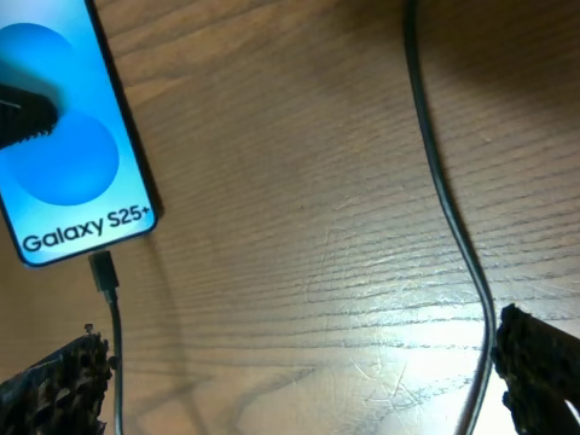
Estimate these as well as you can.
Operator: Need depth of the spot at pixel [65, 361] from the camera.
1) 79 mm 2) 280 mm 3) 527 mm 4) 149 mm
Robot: 1
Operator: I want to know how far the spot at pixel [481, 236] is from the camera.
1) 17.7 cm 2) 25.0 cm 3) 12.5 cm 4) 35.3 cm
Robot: 1
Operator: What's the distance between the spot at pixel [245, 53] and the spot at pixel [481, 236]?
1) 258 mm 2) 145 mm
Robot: 2
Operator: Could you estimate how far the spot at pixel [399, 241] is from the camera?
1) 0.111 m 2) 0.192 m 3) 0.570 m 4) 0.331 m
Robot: 2
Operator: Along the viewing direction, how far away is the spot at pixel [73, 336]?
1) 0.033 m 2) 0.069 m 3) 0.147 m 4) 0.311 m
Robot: 4
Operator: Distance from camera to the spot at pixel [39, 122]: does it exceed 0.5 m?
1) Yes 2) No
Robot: 2
